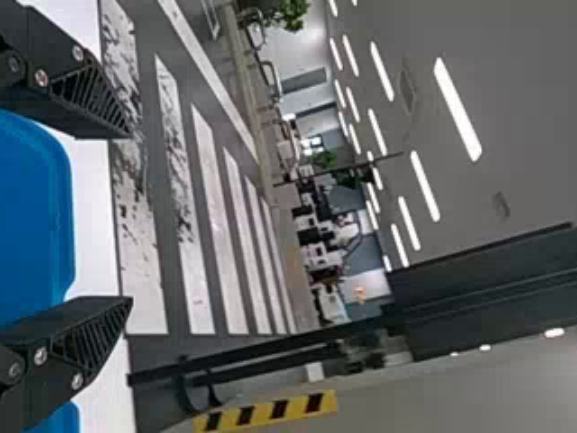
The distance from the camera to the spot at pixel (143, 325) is 1.9 m.
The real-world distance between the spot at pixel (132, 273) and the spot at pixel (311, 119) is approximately 7.7 m.
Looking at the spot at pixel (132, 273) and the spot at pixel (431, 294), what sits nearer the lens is the spot at pixel (431, 294).
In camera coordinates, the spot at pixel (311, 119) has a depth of 9.1 m.
